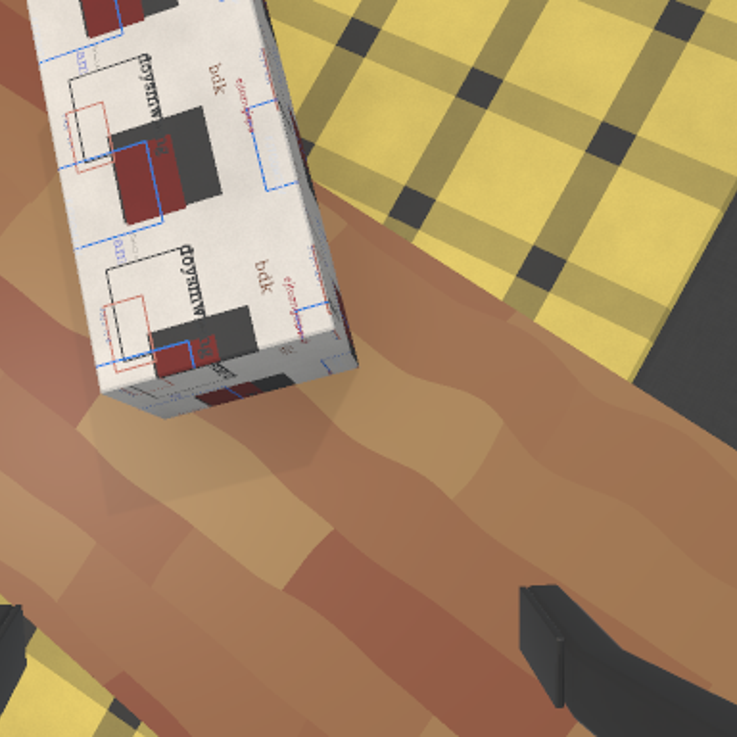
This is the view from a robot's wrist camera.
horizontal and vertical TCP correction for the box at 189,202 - left: 24 millimetres / up: 78 millimetres
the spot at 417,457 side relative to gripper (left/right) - right
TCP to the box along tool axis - 147 millimetres
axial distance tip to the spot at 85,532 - 186 millimetres
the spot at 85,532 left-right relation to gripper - left
